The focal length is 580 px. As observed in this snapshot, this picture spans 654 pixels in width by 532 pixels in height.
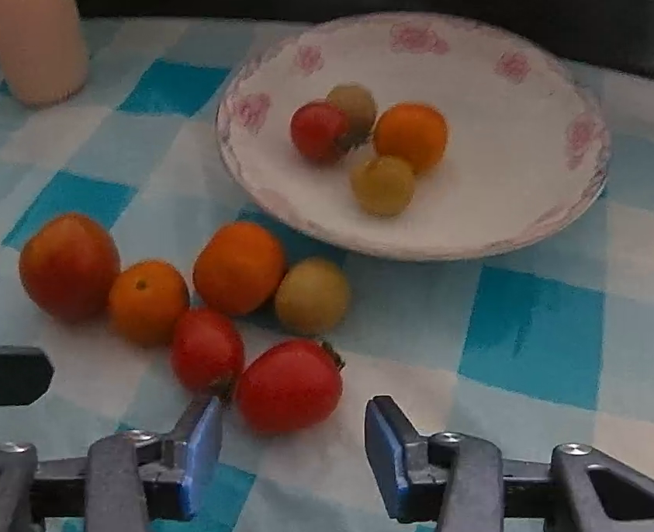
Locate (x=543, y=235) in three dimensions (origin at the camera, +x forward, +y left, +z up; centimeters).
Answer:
(20.0, -7.9, 1.1)

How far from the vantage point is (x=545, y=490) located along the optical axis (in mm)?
89

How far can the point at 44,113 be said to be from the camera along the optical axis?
1.060 ft

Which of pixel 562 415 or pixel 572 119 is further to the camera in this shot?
pixel 572 119

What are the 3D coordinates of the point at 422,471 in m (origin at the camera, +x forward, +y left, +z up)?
(0.098, -0.017, -0.036)

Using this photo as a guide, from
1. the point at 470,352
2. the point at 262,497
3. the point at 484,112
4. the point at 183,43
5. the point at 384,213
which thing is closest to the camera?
the point at 262,497

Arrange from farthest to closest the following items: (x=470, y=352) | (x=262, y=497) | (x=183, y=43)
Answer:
1. (x=183, y=43)
2. (x=470, y=352)
3. (x=262, y=497)

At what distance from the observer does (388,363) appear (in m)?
0.209

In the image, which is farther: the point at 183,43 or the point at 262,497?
the point at 183,43

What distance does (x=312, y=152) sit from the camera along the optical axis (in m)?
0.259

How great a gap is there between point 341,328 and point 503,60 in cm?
17.9

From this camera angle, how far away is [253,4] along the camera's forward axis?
14.11 inches

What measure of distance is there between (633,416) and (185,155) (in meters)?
0.240

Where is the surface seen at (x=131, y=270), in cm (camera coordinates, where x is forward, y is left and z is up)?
(21.1, 7.4, -0.2)

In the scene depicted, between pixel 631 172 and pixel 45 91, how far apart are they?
1.122 feet

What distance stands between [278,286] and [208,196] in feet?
0.261

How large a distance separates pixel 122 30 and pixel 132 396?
0.298m

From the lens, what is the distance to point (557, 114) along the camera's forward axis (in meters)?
0.267

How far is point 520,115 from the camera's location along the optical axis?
279 mm

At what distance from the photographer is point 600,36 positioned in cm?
29.5

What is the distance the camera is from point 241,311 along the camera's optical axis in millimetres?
211

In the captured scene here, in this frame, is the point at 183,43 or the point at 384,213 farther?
the point at 183,43

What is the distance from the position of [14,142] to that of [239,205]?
15.9cm
